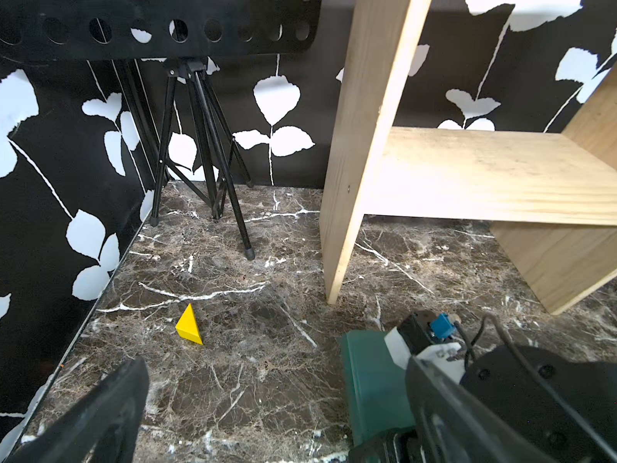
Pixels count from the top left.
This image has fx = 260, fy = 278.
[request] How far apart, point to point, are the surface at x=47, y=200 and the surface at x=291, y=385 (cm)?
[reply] 43.7
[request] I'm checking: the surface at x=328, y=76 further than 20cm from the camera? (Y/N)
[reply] Y.
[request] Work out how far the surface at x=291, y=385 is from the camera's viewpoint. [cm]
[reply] 36.4
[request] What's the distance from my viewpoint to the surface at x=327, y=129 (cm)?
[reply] 60.4
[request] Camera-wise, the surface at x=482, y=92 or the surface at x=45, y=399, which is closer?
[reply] surface at x=45, y=399
